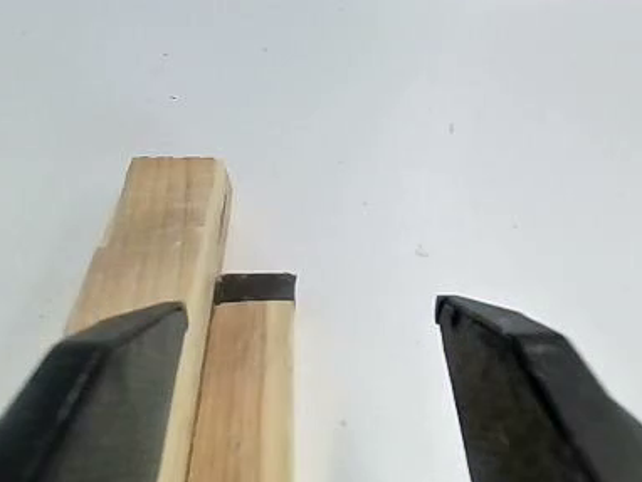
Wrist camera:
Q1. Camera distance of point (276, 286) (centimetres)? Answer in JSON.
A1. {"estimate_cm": 17.4}

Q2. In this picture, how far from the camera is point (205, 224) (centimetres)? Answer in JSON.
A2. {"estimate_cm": 17.7}

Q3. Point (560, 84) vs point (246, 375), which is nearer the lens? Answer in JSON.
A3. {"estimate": "point (246, 375)"}

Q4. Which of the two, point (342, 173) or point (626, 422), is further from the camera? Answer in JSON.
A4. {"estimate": "point (342, 173)"}

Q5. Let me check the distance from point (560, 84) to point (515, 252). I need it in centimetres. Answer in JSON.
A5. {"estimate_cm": 14.2}

